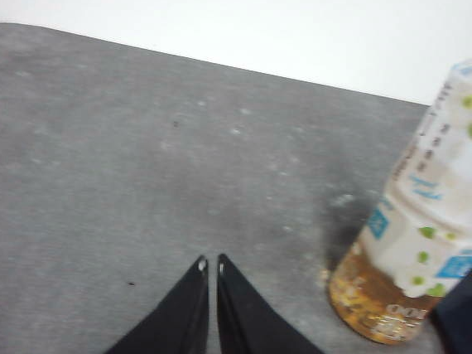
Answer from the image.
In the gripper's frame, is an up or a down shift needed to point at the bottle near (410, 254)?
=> down
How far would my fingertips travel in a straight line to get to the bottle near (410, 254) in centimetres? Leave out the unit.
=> 15
